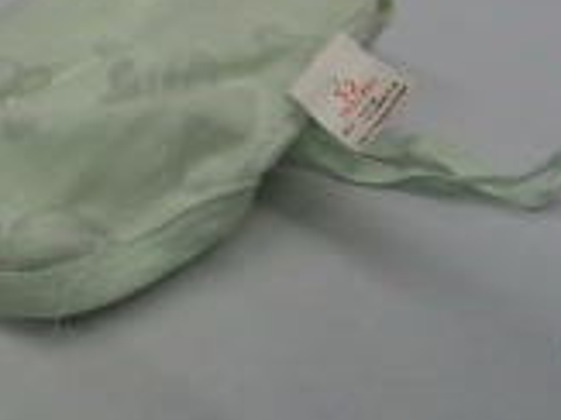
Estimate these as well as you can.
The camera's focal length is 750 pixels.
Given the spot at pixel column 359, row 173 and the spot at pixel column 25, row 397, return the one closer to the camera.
The spot at pixel column 25, row 397

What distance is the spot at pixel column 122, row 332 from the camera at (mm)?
Approx. 169 millimeters

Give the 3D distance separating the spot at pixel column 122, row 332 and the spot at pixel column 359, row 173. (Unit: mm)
Approx. 79 millimeters

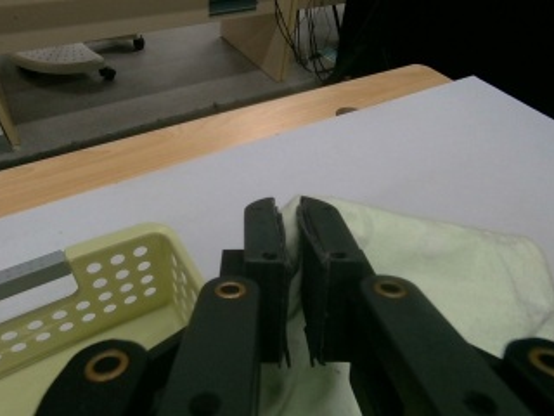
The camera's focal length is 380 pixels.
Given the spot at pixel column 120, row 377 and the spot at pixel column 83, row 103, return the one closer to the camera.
The spot at pixel column 120, row 377

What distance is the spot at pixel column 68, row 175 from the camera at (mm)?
Approx. 401 millimeters

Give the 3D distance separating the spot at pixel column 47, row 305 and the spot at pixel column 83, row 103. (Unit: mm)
Approx. 1500 millimeters

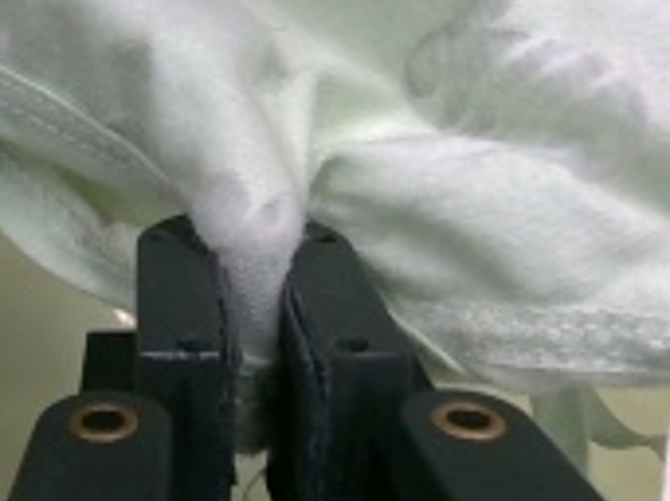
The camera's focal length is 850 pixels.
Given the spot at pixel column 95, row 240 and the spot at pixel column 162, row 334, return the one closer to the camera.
The spot at pixel column 162, row 334

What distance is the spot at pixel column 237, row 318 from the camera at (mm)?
Approx. 90 millimeters

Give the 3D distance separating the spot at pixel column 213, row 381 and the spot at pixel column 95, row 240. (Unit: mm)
Approx. 45 millimeters

